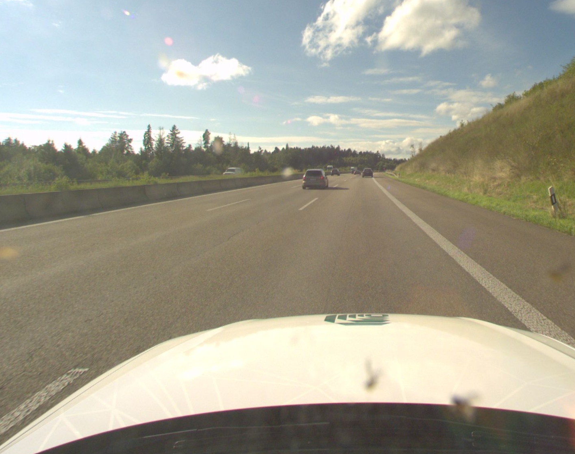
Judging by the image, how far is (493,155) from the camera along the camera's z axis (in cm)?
2409

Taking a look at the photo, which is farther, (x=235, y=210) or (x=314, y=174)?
(x=314, y=174)

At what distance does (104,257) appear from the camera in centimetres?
782

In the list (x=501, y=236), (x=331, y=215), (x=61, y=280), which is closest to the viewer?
(x=61, y=280)

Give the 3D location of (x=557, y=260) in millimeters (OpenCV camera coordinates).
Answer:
(4327, 564, 5818)

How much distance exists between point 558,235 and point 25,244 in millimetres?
11447

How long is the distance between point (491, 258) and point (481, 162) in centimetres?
2176

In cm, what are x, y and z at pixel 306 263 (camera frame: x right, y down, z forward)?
(36, 56, 660)

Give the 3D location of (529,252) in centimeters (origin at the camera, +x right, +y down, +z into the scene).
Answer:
(431, 47, 651)

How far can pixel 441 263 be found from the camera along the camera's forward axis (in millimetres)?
6037

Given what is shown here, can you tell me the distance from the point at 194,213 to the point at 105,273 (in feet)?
26.8

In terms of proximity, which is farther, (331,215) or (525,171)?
(525,171)

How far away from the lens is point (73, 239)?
1008cm

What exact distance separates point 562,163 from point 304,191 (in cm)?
1627

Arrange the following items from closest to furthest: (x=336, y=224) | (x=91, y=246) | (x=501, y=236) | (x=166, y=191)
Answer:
(x=501, y=236), (x=91, y=246), (x=336, y=224), (x=166, y=191)

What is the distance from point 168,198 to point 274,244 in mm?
15748

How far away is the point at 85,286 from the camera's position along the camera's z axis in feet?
19.4

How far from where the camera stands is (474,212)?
12.5m

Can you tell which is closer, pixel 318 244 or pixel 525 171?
pixel 318 244

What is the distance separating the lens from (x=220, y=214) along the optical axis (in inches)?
565

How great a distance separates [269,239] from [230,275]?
9.49 feet

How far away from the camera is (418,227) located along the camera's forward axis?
32.1 ft

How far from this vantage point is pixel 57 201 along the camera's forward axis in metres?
15.5
